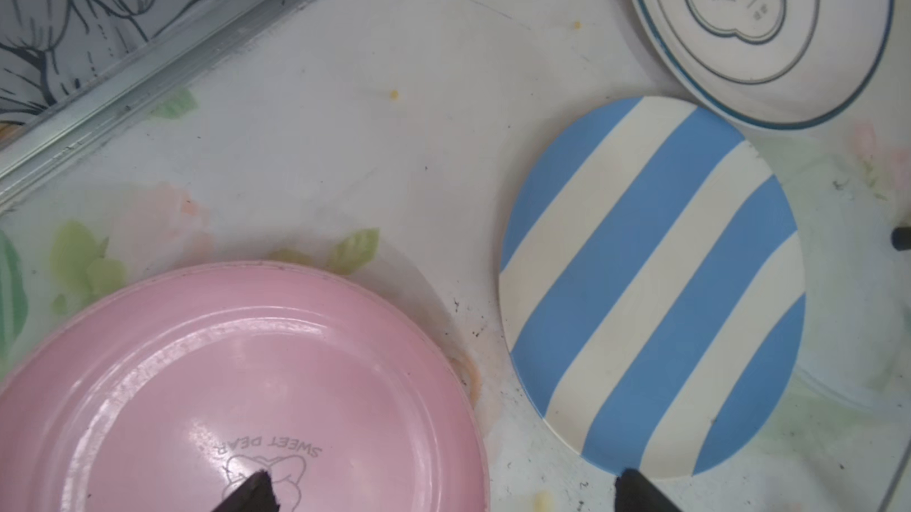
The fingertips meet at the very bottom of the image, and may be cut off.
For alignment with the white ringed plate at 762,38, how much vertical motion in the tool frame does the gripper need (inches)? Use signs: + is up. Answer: +4.3
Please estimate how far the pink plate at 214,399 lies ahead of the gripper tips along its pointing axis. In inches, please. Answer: 2.6
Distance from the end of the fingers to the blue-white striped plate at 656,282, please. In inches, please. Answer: 7.1
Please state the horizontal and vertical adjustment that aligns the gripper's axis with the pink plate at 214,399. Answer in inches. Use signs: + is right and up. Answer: -4.2, -1.3
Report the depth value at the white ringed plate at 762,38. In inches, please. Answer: 9.5
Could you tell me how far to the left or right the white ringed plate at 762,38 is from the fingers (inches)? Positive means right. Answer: +7.9
